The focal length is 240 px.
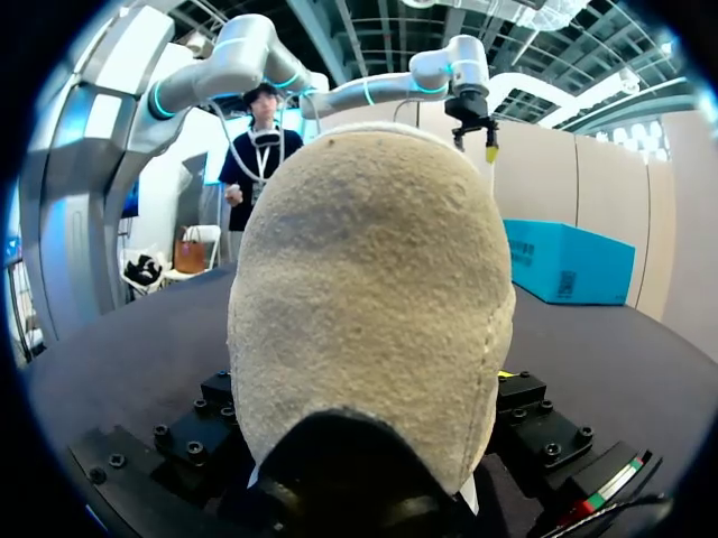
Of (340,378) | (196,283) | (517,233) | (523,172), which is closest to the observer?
(340,378)

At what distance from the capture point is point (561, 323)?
0.820 ft

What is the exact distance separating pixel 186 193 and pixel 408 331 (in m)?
3.17

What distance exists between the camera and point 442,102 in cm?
138.8

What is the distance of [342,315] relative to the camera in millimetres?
43

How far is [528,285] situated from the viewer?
1.298 feet

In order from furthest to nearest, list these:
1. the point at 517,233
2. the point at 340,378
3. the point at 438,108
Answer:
1. the point at 438,108
2. the point at 517,233
3. the point at 340,378

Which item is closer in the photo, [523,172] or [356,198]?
[356,198]

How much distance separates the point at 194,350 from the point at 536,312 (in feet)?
1.39

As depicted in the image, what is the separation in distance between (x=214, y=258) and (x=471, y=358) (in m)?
2.16

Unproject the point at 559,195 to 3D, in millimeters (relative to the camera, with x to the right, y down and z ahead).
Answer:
(1530, -667, 1429)

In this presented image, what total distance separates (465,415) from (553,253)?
40.9cm

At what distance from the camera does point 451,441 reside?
0.133 ft

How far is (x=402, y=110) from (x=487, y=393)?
1.89 metres

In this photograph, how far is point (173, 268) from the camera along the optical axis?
61.42 inches

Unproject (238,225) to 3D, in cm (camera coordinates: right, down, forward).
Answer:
(-70.8, -26.2, 106.5)

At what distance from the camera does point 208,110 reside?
222.8 centimetres

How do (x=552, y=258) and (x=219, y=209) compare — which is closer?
(x=552, y=258)

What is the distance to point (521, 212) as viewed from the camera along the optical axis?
1.62m

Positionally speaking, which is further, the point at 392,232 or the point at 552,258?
the point at 552,258

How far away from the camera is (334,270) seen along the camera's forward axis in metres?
0.04

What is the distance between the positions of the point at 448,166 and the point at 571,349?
263mm

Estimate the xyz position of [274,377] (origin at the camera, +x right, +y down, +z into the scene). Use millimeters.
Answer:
(-21, 22, 44)
